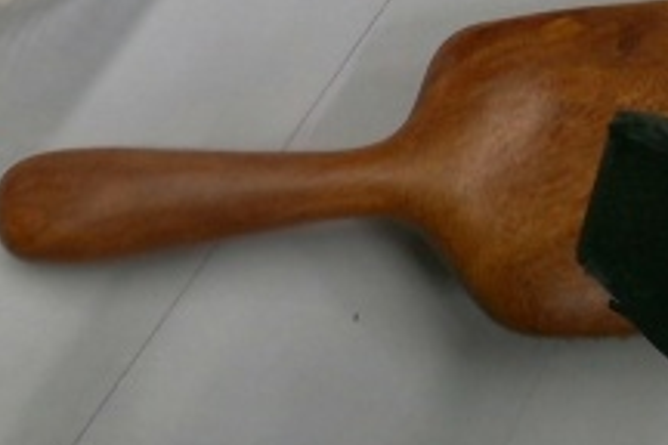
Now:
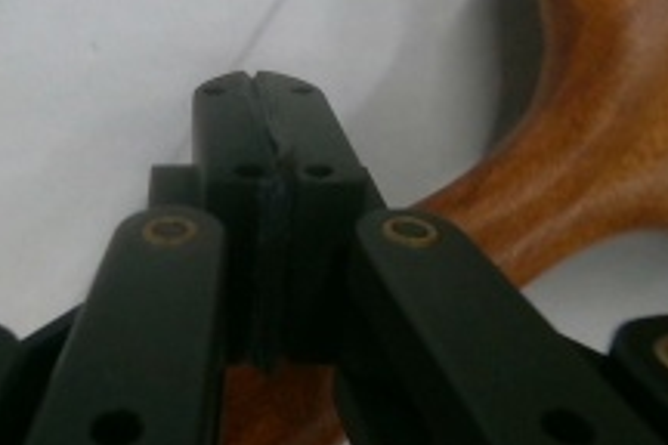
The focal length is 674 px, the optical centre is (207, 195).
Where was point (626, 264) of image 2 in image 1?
[496, 361]
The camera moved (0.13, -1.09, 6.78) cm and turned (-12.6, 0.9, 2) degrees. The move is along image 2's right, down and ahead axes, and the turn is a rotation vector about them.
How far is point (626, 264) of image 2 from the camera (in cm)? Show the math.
Match in image 1: (496, 361)
Lens distortion: small
With the camera's turn undone = (496, 361) rotated by (12.6, -0.9, -2) degrees = (479, 199)
Shift in x = 479 - 626 = -147 px
Pixels from centre = 479 - 207 = 272 px
Depth = (focal length · move right - pixels from centre · move ahead) / shift = (674 · 0.13 - 272 · 6.78) / (-147) = (87.62 - 1844.16) / (-147) = -1756.54 / (-147) = 11.9 cm
